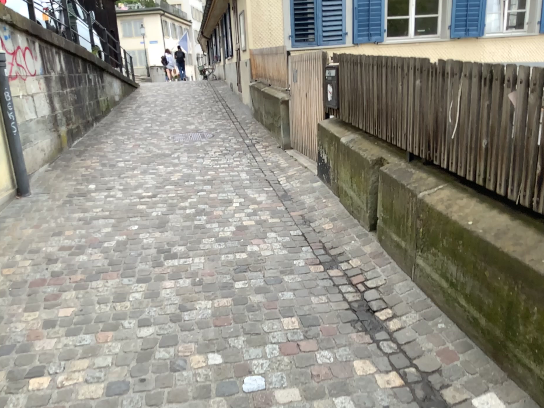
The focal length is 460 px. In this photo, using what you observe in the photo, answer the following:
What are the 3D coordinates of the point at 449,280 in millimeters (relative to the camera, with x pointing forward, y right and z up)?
(2349, 899, -389)

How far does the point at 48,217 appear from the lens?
4.05m

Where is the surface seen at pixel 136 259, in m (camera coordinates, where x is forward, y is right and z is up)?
(3.26, -0.96, -0.39)

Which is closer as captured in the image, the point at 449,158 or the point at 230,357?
the point at 230,357

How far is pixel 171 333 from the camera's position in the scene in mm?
2412

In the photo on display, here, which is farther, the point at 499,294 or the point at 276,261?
the point at 276,261

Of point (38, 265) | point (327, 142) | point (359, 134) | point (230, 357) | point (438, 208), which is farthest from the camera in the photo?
point (327, 142)

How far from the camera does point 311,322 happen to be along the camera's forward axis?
98.0 inches

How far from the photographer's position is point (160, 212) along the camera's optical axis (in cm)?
413

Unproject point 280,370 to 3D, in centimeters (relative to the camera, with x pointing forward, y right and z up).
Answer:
(213, 4, -77)

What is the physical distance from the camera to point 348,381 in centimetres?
206

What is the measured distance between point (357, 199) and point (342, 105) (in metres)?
0.98

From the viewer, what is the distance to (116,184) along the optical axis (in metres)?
4.96

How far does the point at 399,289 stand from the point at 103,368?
1649 mm

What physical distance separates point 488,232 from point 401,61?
1343 millimetres

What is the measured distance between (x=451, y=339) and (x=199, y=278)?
1530mm

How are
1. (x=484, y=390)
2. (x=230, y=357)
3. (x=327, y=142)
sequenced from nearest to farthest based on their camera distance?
(x=484, y=390) → (x=230, y=357) → (x=327, y=142)

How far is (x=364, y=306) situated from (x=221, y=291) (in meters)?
0.85

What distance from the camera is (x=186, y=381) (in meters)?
2.06

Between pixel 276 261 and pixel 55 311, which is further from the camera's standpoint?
pixel 276 261

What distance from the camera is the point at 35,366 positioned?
7.18 ft

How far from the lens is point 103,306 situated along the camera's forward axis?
267 cm

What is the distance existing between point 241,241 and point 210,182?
62.5 inches
